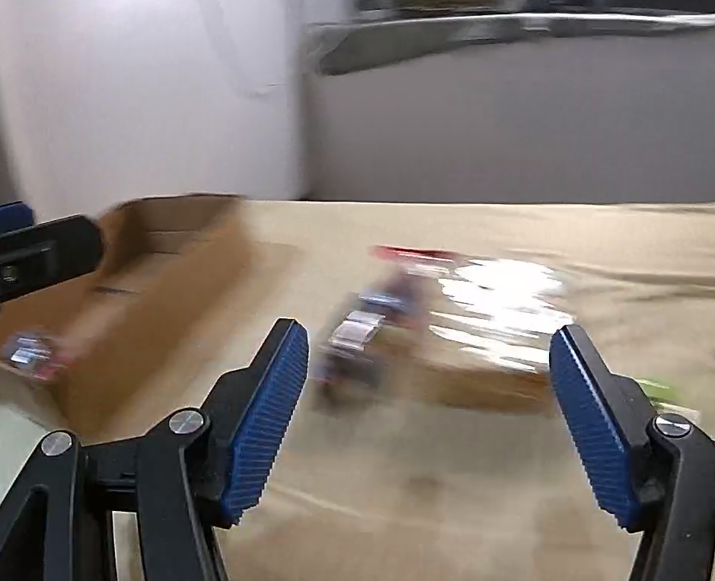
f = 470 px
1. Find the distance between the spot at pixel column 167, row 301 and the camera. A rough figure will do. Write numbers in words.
Thirty-one centimetres
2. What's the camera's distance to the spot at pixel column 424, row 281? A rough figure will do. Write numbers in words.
Thirty-one centimetres
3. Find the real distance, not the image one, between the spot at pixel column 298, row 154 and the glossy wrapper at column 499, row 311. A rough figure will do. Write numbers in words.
Seventy-four centimetres
